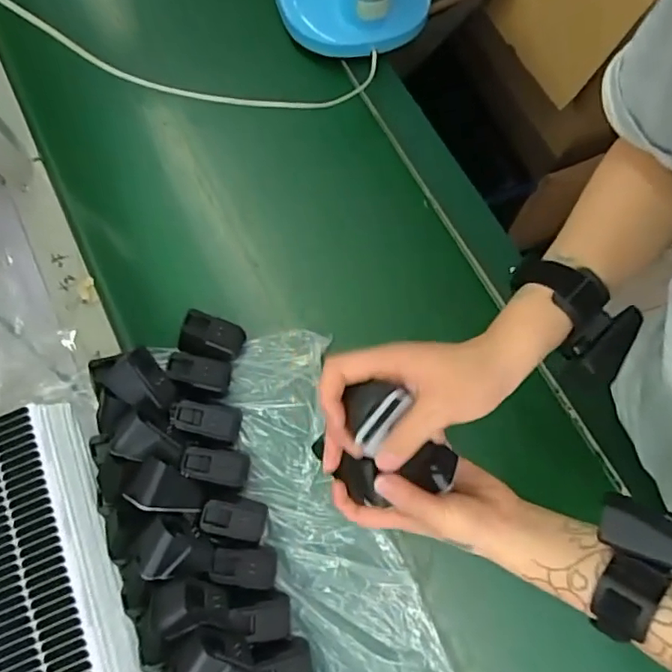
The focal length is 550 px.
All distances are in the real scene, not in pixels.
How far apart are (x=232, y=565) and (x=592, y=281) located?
394mm

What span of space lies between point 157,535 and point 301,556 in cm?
15.0

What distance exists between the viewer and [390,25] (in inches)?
27.14

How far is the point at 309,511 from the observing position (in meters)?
0.555

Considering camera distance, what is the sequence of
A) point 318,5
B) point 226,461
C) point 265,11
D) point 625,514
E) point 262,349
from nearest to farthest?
point 625,514 < point 226,461 < point 262,349 < point 318,5 < point 265,11

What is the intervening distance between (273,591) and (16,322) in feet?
1.328

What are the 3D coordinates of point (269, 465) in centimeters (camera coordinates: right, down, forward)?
(-7.0, 13.6, 57.6)

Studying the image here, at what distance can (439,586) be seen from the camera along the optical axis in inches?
21.90

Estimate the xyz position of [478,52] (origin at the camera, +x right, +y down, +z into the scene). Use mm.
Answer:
(260, -520, 1004)

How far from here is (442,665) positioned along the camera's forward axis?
1.684ft

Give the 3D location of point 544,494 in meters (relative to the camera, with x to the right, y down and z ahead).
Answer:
(0.224, 0.171, 0.591)

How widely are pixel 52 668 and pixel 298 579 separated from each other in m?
0.219

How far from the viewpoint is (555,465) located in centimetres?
60.4

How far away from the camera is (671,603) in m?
0.344

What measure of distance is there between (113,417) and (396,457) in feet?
1.054

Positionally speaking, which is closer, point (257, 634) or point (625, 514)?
point (625, 514)

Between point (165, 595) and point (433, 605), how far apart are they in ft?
0.846

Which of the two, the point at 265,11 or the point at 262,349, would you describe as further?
the point at 265,11

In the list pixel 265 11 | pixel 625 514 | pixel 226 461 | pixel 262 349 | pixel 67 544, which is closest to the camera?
pixel 625 514

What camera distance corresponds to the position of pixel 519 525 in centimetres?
40.3

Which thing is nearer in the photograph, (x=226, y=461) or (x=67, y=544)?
(x=67, y=544)

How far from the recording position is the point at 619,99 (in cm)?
35.3

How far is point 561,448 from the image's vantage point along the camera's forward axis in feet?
2.006
